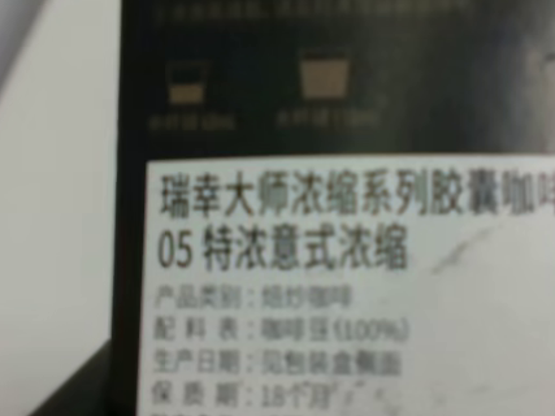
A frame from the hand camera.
- distance from camera to the surface at column 398, row 299: 8.0cm.
- depth order the box at column 368, row 115 vs the surface at column 61, row 189 - farther: The surface at column 61, row 189.
- point-to-point distance the surface at column 317, row 112–the surface at column 42, row 161: 29.2cm.
- depth of the surface at column 42, row 161: 35.3cm.
